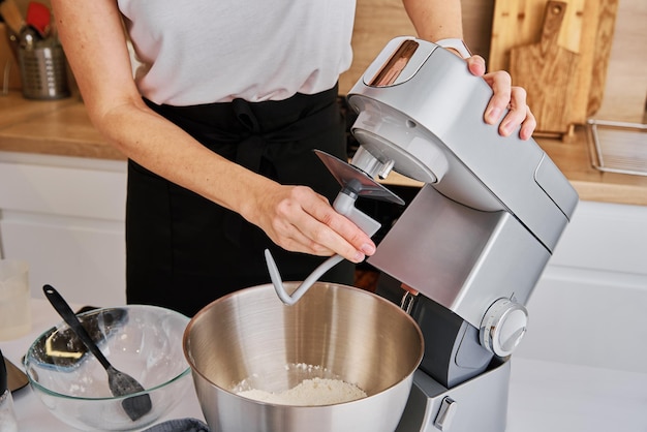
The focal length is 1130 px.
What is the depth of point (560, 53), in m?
2.106
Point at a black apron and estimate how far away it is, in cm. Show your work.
Location: (211, 232)
Edge pixels: (132, 302), (335, 87)
Apparent span = √((335 - 132)² + (302 - 87)²) = 296 px
Real span ≈ 41.1 cm
Depth = focal length · real span / apparent span = 1130 · 41.1 / 296 = 156.9 cm
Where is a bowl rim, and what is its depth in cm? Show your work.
Location: (291, 287)
Edge pixels: (182, 343), (424, 341)
Apparent span = √((424 - 182)² + (343 - 341)²) = 242 px
Real span ≈ 24.9 cm
Depth = focal length · real span / apparent span = 1130 · 24.9 / 242 = 116.3 cm
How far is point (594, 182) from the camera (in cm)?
191.4
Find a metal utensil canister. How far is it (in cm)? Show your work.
Location: (43, 70)
Edge pixels: (36, 41), (51, 98)
Apparent span = √((51 - 36)² + (98 - 41)²) = 59 px
Real span ≈ 12.8 cm
Depth = focal length · real span / apparent span = 1130 · 12.8 / 59 = 245.2 cm
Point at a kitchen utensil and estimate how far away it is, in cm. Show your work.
Location: (345, 208)
Edge pixels: (283, 301), (366, 175)
Apparent span = √((366 - 283)² + (301 - 175)²) = 151 px
Real span ≈ 14.3 cm
Depth = focal length · real span / apparent span = 1130 · 14.3 / 151 = 107.0 cm
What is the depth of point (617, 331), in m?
2.043
